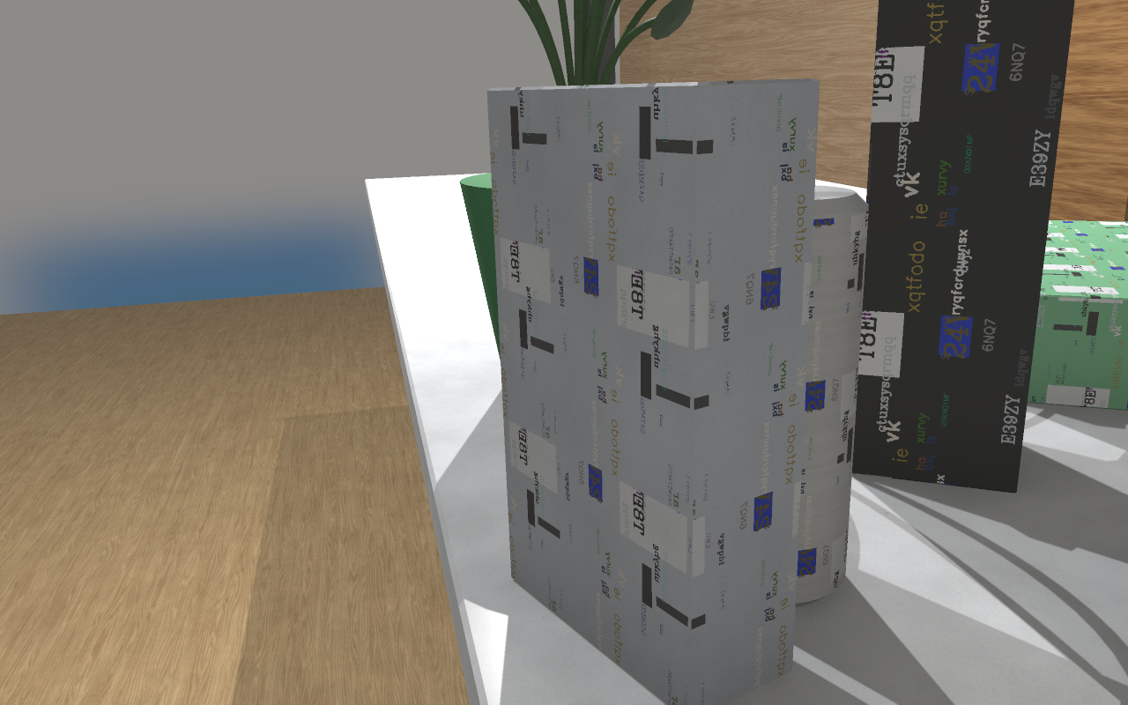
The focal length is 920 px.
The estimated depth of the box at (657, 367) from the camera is 234 millimeters.
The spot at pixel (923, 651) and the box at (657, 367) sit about 130 millimeters from each other.
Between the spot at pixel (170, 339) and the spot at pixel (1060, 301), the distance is 4003 millimeters.
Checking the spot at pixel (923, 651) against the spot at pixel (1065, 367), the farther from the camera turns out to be the spot at pixel (1065, 367).
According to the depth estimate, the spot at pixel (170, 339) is 3963 millimeters from the camera.
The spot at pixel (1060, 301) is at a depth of 467 millimeters.
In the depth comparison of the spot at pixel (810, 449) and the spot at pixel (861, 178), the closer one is the spot at pixel (810, 449).
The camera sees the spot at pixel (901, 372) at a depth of 385 millimeters.
